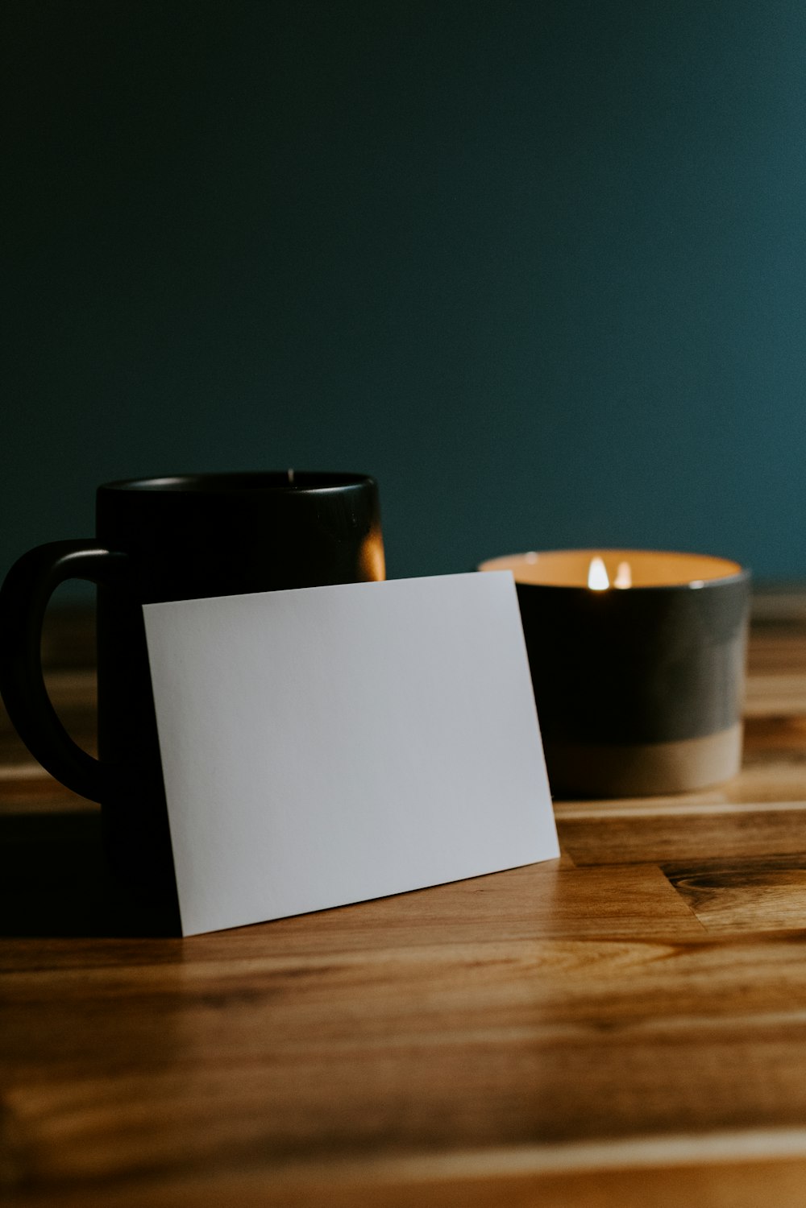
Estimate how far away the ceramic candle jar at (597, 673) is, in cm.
46.7
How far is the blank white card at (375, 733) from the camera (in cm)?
36.7
